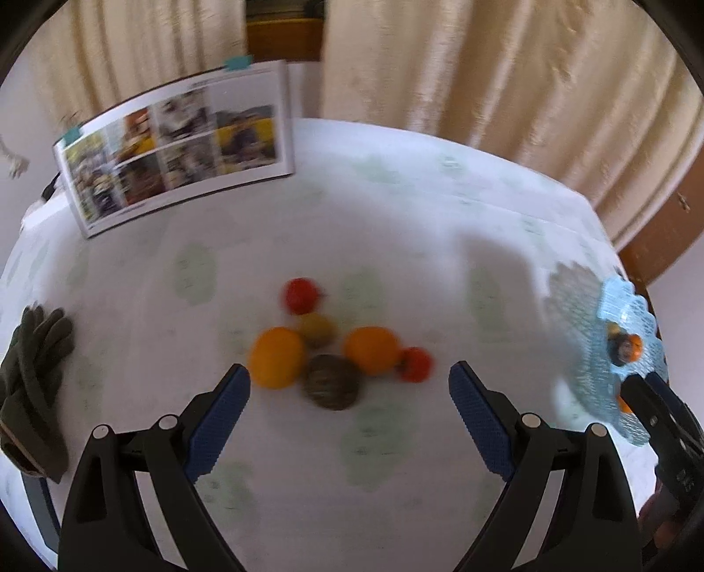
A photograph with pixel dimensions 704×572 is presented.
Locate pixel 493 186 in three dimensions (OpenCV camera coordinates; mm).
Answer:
(211, -153, 336)

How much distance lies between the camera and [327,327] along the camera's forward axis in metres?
0.19

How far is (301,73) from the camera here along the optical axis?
0.48 m

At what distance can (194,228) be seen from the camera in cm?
24.6

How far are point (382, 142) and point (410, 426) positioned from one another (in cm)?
34.4

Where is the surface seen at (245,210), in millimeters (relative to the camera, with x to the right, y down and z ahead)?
(-110, -84, 263)

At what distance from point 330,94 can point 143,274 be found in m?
0.48

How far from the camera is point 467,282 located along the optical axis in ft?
0.81

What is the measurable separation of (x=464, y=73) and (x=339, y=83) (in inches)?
11.16

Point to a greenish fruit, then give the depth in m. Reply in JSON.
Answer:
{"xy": [316, 328], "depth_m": 0.189}

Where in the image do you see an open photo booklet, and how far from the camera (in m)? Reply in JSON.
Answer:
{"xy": [176, 145], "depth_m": 0.217}

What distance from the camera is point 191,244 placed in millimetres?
235

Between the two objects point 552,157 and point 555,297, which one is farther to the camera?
point 552,157

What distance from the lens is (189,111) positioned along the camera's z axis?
7.80 inches

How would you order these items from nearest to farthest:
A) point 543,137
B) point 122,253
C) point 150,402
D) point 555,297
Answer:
point 150,402 < point 122,253 < point 555,297 < point 543,137

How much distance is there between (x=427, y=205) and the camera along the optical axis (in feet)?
0.96

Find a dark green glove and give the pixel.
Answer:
[33, 379]

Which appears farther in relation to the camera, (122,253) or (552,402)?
(122,253)

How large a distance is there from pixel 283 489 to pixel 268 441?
0.04 metres

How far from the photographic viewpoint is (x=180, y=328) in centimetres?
19.4

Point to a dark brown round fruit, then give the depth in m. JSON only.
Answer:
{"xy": [332, 381], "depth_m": 0.163}
